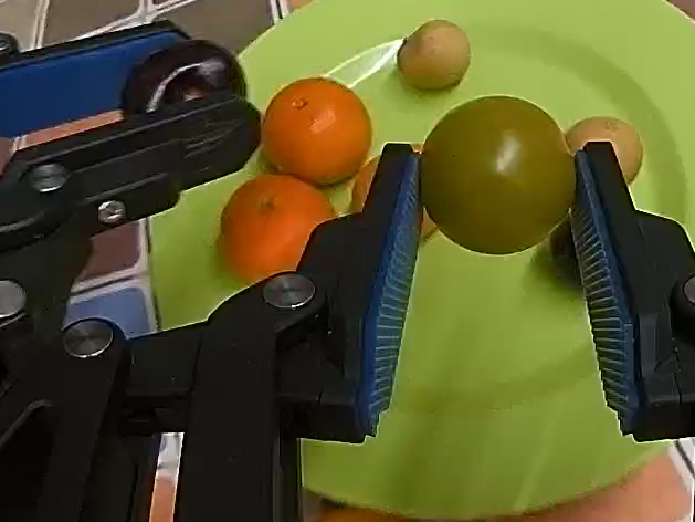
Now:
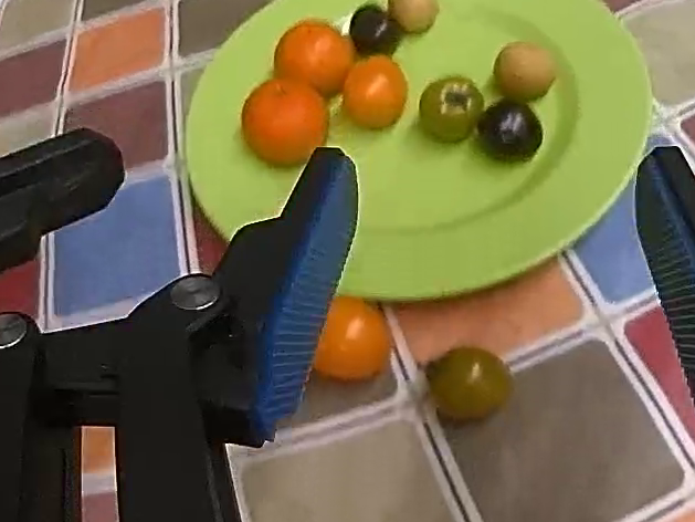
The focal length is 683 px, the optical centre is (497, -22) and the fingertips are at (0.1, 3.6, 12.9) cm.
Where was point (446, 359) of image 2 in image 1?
out of view
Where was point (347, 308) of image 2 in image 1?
out of view
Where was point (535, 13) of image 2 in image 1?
[612, 44]
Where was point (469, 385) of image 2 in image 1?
out of view
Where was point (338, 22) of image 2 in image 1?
[346, 77]
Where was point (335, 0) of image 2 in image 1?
[344, 27]
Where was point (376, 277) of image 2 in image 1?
[419, 482]
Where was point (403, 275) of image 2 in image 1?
[455, 480]
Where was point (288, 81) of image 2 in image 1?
[280, 182]
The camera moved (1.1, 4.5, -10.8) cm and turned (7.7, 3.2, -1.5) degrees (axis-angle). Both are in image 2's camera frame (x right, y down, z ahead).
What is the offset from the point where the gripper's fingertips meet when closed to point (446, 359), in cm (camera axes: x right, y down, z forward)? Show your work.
Match in image 1: out of view, so can't triangulate
Estimated depth ≈ 20.3 cm
Right of the camera ≈ -1.7 cm
Down from the camera ≈ 12.8 cm
From the fingertips = (right, down, depth) - fingertips = (-1.7, 12.8, 20.3) - (0.1, 3.6, 12.9) = (-1.8, 9.2, 7.4) cm
Between the fingers? no
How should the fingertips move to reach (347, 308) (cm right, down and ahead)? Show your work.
Match in image 1: out of view, so can't triangulate
Estimated depth ≈ 21.7 cm
Right of the camera ≈ -5.3 cm
Down from the camera ≈ 11.6 cm
From the fingertips = (right, down, depth) - fingertips = (-5.3, 11.6, 21.7) - (0.1, 3.6, 12.9) = (-5.4, 8.0, 8.8) cm
Between the fingers? no
